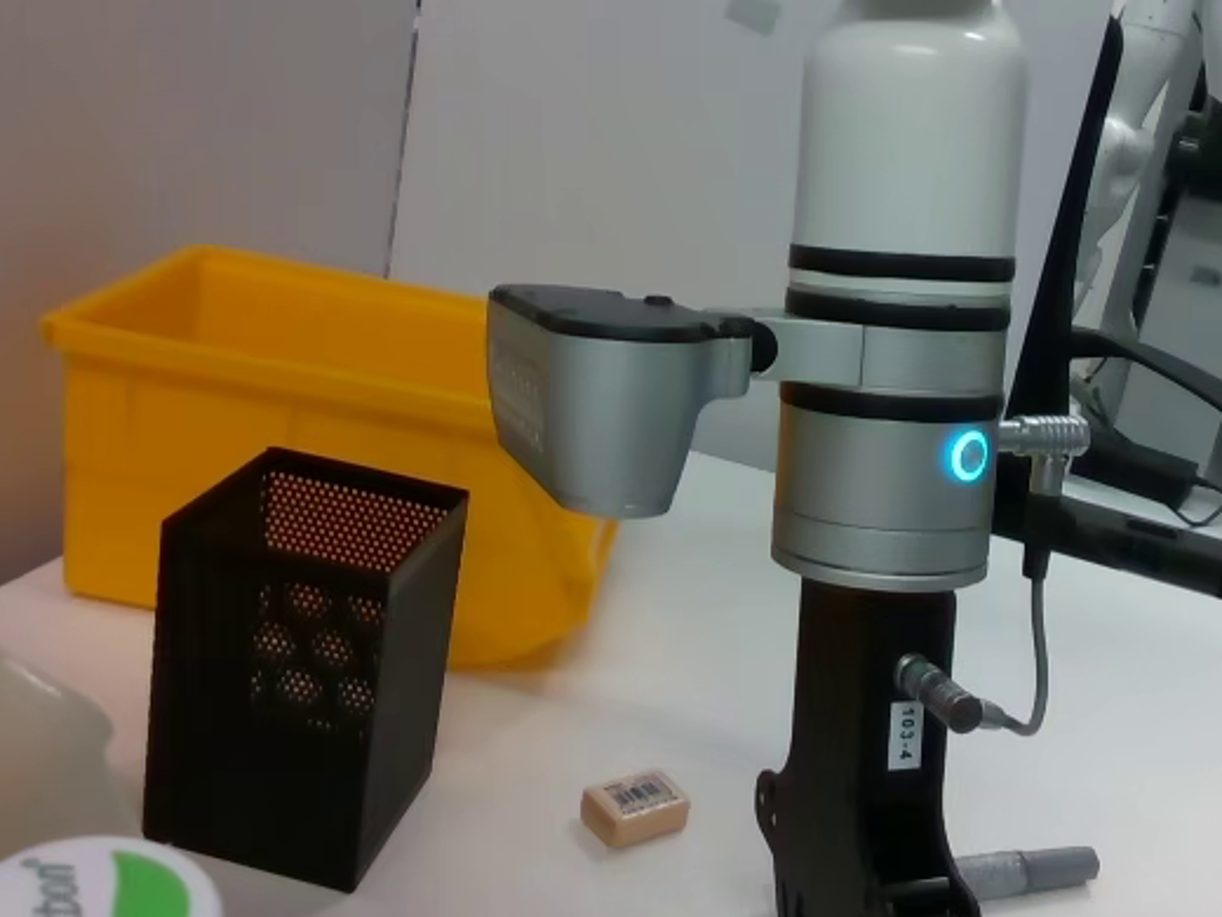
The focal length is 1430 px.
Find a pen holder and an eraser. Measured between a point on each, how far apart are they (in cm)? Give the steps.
Pen holder: pixel (306, 574), depth ≈ 41.5 cm
Eraser: pixel (630, 810), depth ≈ 48.8 cm
Difference in the image plane ≈ 12.7 cm
Depth difference = 48.8 − 41.5 = 7.3 cm
Distance = √(difference in the image plane² + depth difference²) = √(12.7² + 7.3²) = 14.6 cm
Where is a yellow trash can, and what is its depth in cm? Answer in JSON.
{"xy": [224, 356], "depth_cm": 53.0}
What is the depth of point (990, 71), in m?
0.355
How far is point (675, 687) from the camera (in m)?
0.593
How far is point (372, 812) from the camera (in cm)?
44.4
